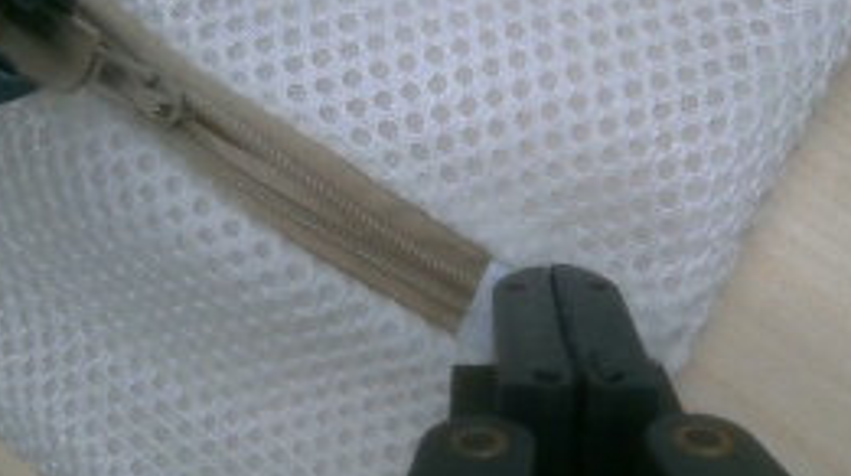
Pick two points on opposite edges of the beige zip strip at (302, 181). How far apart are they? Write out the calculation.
Real size ≈ 7.0 cm
Edges: (31, 14), (475, 288)
Size in pixels = √((475 - 31)² + (288 - 14)²) = 522 px
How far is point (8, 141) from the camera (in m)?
0.122
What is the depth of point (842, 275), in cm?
10.9
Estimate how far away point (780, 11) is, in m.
0.107
